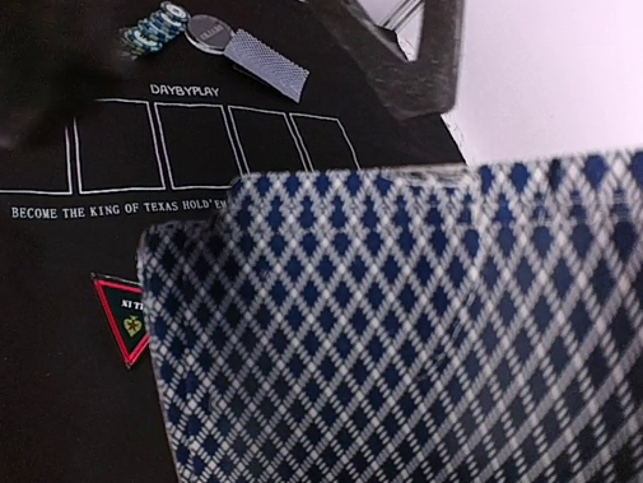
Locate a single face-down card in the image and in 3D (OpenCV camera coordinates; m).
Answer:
(265, 64), at (-0.064, -0.202, 0.466)

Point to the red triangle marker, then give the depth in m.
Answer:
(125, 316), 0.269 m

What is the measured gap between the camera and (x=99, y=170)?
30.5 centimetres

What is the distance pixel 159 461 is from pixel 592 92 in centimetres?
66.7

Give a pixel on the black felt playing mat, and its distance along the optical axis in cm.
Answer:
[49, 390], 21.7 cm

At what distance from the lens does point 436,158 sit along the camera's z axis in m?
0.597

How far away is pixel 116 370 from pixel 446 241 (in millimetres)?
264

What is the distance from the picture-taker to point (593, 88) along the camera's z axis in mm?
514

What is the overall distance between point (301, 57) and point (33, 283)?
1.389 feet

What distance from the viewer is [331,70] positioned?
0.555 metres

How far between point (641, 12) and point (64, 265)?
731 mm

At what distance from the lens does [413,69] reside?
98mm

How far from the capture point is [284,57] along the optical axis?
0.490m

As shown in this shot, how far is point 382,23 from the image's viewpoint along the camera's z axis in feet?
2.534

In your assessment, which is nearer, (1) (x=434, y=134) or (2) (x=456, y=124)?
(1) (x=434, y=134)

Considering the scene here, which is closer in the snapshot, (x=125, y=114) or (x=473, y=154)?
(x=125, y=114)

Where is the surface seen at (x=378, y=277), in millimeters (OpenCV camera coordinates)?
(6, 4, 48)

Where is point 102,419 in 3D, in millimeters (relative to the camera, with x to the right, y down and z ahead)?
(-136, 109, 230)

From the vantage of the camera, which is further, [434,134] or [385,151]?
[434,134]

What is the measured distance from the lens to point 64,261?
0.260 metres
